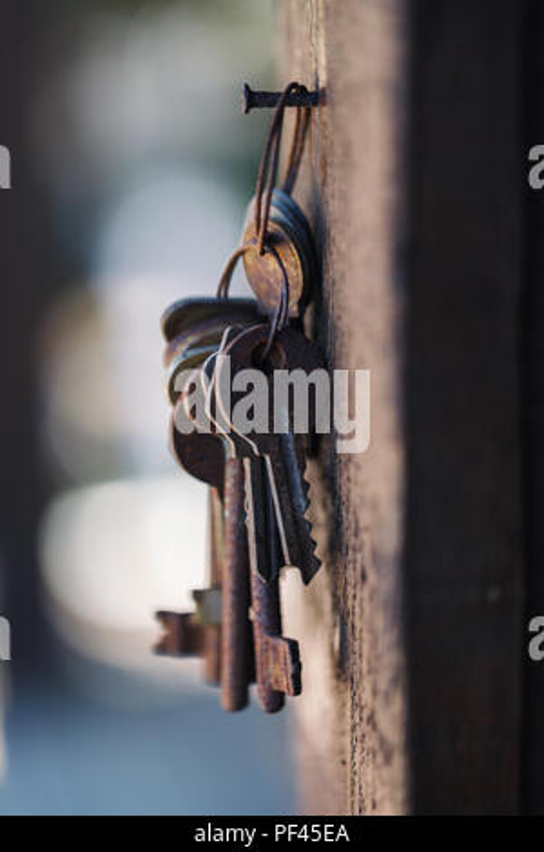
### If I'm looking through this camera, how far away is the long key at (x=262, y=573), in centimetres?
29.2

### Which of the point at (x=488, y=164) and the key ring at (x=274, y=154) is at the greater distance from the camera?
key ring at (x=274, y=154)

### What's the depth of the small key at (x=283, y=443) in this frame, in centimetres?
29.3

